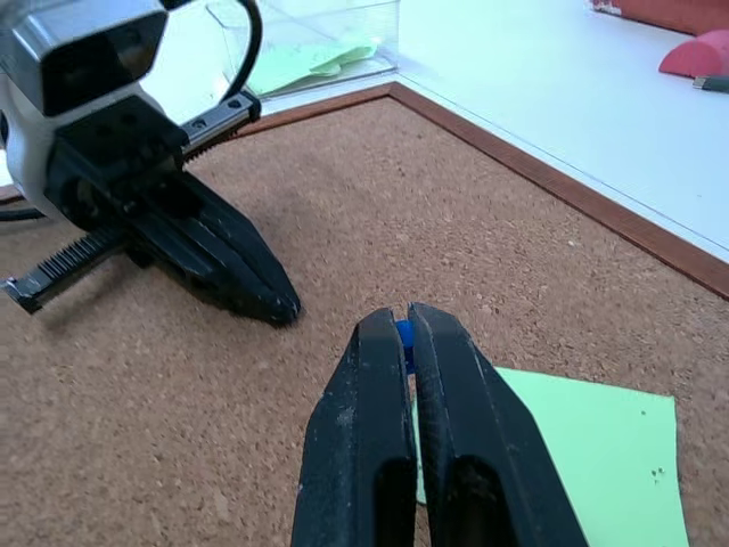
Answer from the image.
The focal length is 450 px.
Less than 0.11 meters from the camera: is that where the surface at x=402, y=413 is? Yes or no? Yes.
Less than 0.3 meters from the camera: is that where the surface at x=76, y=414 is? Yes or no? Yes.
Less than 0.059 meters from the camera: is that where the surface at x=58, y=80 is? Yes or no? No.
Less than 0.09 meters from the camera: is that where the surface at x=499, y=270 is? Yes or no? No.
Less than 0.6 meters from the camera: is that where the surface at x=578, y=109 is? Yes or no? Yes.
